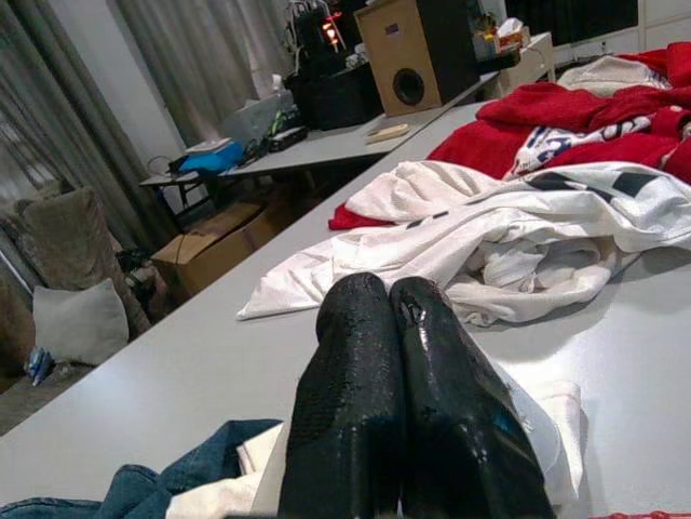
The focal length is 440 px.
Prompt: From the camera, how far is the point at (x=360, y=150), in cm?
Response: 113.9 cm

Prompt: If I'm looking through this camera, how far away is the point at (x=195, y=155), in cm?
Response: 156.4 cm

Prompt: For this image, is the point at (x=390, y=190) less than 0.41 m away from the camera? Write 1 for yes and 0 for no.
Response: 0

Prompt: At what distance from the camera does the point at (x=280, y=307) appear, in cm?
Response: 58.2 cm

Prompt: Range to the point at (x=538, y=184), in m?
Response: 0.477 m

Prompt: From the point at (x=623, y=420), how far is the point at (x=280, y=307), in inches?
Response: 15.7 in

